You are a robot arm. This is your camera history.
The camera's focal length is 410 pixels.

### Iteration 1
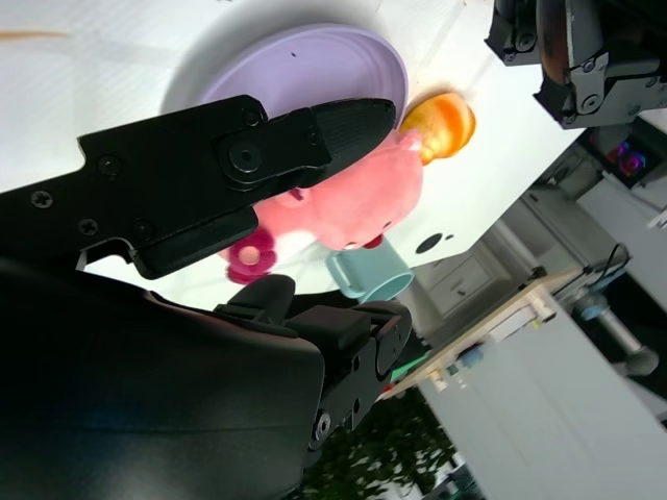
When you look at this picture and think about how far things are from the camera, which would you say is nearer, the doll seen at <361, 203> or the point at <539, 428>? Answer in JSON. {"value": "doll seen at <361, 203>"}
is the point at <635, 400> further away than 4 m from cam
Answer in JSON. {"value": false}
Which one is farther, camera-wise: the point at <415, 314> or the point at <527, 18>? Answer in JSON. {"value": "point at <415, 314>"}

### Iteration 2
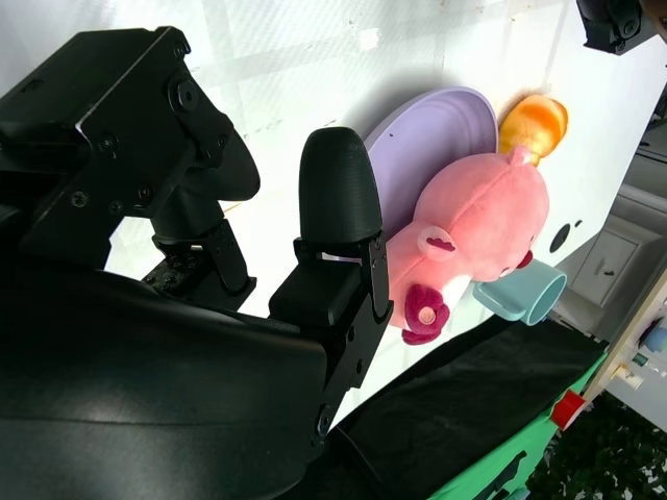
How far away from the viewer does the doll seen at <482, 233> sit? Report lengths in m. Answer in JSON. {"value_m": 0.32}
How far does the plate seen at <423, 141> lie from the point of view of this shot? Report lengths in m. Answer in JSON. {"value_m": 0.35}
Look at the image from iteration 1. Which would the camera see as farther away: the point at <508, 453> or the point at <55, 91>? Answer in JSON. {"value": "point at <508, 453>"}
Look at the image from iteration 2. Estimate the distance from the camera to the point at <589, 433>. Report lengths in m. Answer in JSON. {"value_m": 4.22}
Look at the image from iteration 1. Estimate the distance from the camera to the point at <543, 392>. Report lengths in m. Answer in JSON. {"value_m": 2.27}
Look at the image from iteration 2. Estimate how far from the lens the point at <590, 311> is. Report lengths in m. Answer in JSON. {"value_m": 2.03}
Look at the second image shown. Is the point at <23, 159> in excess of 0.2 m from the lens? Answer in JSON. {"value": false}
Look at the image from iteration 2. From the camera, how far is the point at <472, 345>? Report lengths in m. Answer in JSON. {"value_m": 1.05}
